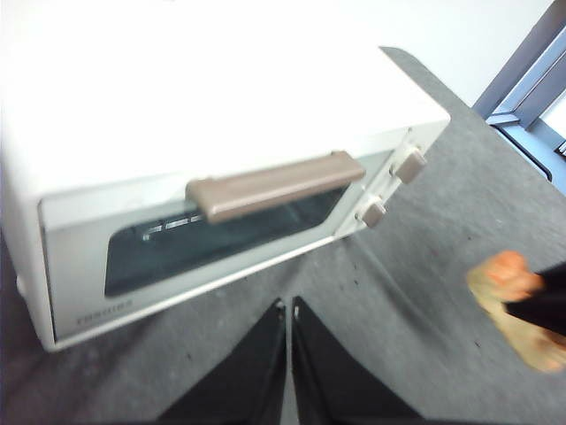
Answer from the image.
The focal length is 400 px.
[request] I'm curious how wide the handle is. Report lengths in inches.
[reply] 1.1 inches.
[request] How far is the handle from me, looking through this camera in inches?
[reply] 10.1 inches.
